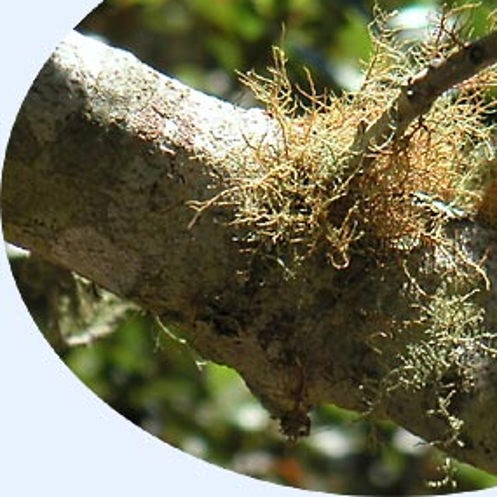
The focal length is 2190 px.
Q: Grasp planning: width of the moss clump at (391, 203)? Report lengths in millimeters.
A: Around 93 millimeters, I'd say.
